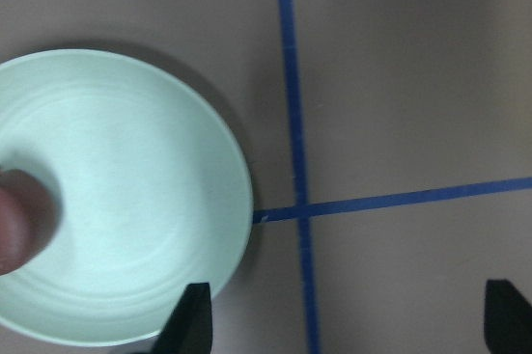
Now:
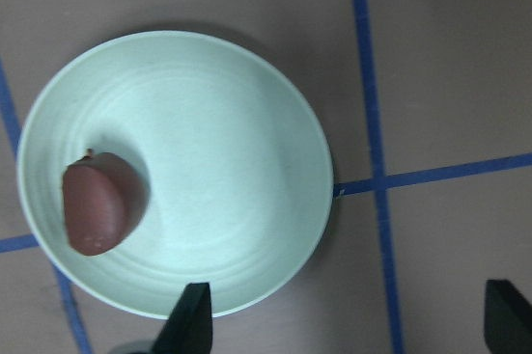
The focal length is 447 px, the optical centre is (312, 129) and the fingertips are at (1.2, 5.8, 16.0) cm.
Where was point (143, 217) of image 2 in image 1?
[54, 238]
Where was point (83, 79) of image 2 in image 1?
out of view
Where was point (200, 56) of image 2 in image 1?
[122, 77]
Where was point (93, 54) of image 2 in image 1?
[6, 68]
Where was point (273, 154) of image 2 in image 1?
[195, 178]
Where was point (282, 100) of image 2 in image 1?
[204, 125]
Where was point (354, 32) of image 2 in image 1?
[281, 62]
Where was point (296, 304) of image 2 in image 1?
[213, 331]
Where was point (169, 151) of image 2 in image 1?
[85, 171]
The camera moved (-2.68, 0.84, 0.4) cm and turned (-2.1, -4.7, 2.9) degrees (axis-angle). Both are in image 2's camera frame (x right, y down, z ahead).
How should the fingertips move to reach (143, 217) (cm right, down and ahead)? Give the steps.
Same point in image 1: (54, 238)
Lens distortion: small
With the camera's turn undone = (54, 238) rotated by (2.1, 4.7, -2.9) degrees = (108, 228)
Disparity in x = 108 - 143 = -35 px
Pixels from centre = 108 - 312 = -204 px
Depth = (focal length × move right - pixels from centre × move ahead) / disparity = (447 × (-2.68) - (-204) × 0.4) / (-35) = (-1197.96 - (-81.6)) / (-35) = -1116.36 / (-35) = 31.9 cm
Right of the camera = (x - centre x) × depth / focal length = (143 - 312) × 31.9 / 447 = -12.1 cm
Down from the camera = (y - centre y) × depth / focal length = (217 - 129) × 31.9 / 447 = 6.3 cm
From the fingertips = (right, down, depth) - fingertips = (-12.1, 6.3, 31.9) - (1.2, 5.8, 16.0) = (-13.3, 0.5, 15.9) cm
Between the fingers? no
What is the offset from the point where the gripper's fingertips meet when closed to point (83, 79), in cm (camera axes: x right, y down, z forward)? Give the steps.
Same point in image 1: out of view, so can't triangulate
Depth by eye ≈ 27.8 cm
Right of the camera = (x - centre x) × depth / focal length = (83 - 312) × 27.8 / 447 = -14.2 cm
Down from the camera = (y - centre y) × depth / focal length = (79 - 129) × 27.8 / 447 = -3.1 cm
From the fingertips = (right, down, depth) - fingertips = (-14.2, -3.1, 27.8) - (1.2, 5.8, 16.0) = (-15.4, -8.9, 11.8) cm
Between the fingers? no
